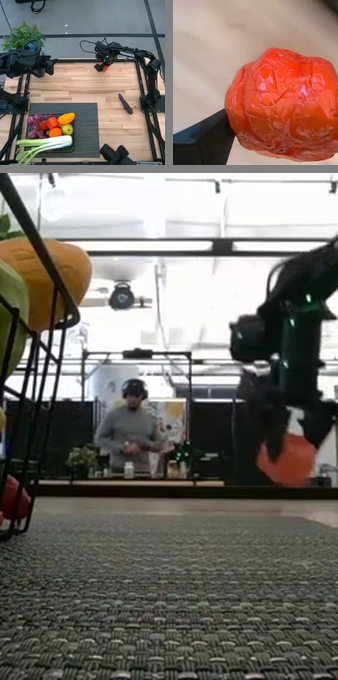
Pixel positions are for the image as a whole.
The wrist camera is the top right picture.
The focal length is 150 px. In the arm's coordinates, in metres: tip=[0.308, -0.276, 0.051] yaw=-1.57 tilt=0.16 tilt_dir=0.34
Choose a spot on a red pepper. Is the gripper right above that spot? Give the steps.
Red pepper: pixel (289, 105)
Spot straight below the gripper: (289, 109)
Gap right in the picture ≈ -0.002 m
Gap up in the picture ≈ 0.017 m
Picture right, in the arm's axes = (cos(yaw), sin(yaw)) = (cos(-1.57), sin(-1.57)) = (0.001, -1.000)
Picture up, in the arm's axes = (-sin(yaw), cos(yaw)) = (1.000, 0.001)
Move = gap right * picture right + gap up * picture up = -0.002 * (0.001, -1.000) + 0.017 * (1.000, 0.001) = (0.017, 0.002) m
Target = tip + move = (0.308, -0.276) + (0.017, 0.002) = (0.325, -0.274) m
Length of the move = sqrt(0.017^2 + 0.002^2) = 0.017 m
Lined up (within 0.02 m)? 0.017 < 0.02, so yes
